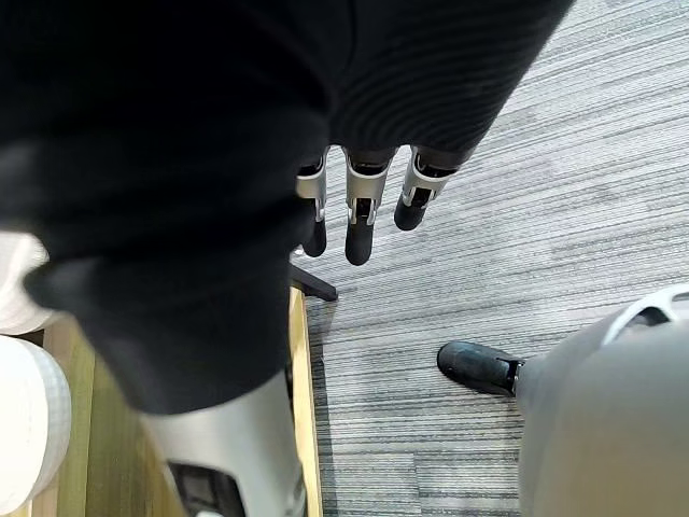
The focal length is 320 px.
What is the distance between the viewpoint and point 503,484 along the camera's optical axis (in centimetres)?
45.7

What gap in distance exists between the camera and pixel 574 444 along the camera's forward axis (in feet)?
0.366

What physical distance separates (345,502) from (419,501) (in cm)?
12.1

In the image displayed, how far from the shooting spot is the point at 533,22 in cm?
4.7

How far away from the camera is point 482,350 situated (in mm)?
490

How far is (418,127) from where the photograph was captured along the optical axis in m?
0.072

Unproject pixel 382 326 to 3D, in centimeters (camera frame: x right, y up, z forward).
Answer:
(8.2, -9.6, 56.5)

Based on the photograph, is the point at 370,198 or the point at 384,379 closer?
the point at 370,198

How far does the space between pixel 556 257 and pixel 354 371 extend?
1.208ft

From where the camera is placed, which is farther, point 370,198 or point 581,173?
point 581,173

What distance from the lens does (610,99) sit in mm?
510

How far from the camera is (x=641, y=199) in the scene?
0.471m

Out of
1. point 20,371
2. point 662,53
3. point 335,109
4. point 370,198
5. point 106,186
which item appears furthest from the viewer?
point 662,53

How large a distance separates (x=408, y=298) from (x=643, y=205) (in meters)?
0.368

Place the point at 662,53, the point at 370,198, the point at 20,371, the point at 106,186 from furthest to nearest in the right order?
the point at 662,53
the point at 20,371
the point at 370,198
the point at 106,186

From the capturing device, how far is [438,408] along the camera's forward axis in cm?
50.8

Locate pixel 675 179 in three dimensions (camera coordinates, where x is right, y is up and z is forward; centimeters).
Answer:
(49.4, 13.5, 45.9)

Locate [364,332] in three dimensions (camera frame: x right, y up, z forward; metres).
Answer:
(0.051, -0.108, 0.575)

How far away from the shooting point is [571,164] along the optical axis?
0.514 metres

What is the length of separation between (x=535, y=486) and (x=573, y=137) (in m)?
0.571

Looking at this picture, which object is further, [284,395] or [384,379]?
[384,379]

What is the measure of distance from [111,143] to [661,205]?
2.158 feet
